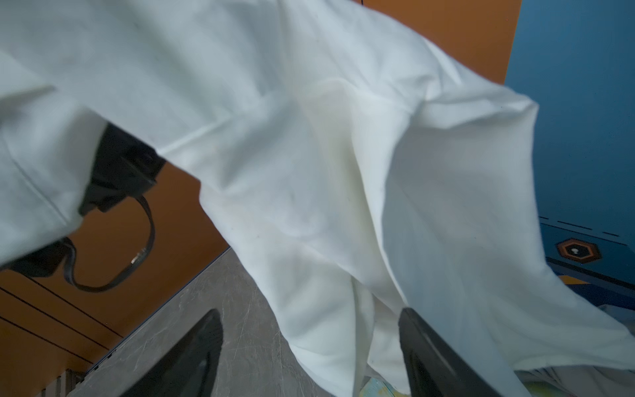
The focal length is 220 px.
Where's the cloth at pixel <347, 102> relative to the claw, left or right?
right

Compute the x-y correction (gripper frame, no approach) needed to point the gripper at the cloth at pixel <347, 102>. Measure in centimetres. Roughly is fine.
2 centimetres right and 8 centimetres up

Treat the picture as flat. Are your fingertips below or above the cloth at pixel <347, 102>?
below

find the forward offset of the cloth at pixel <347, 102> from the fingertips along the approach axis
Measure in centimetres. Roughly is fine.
approximately 5 centimetres

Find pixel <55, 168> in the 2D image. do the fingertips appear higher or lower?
lower

